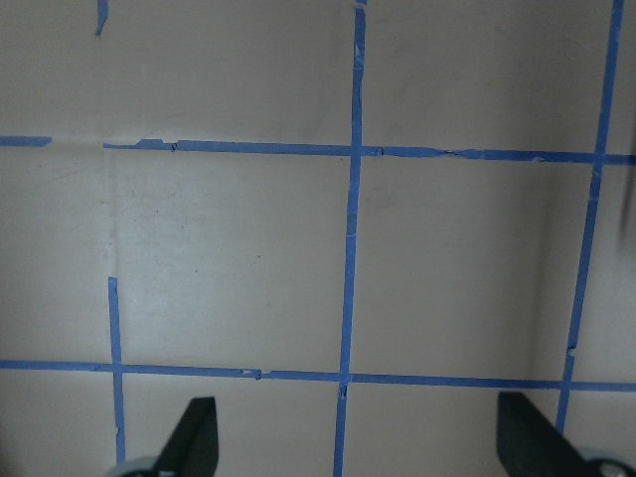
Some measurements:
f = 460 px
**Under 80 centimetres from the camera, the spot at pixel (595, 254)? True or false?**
True.

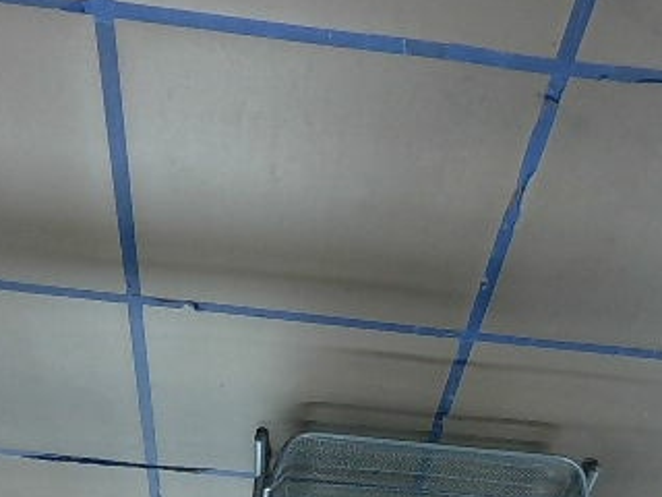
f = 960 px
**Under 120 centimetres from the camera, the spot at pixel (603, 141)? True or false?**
True.

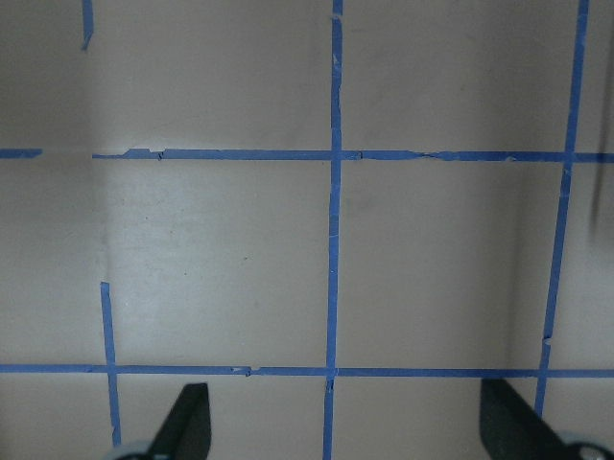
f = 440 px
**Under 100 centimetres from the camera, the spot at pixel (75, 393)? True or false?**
True.

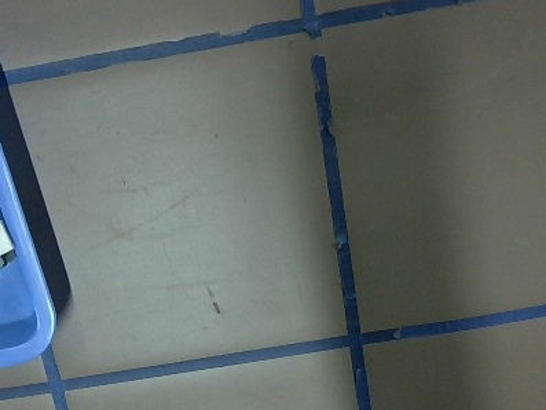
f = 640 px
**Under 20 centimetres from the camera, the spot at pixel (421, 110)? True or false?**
False.

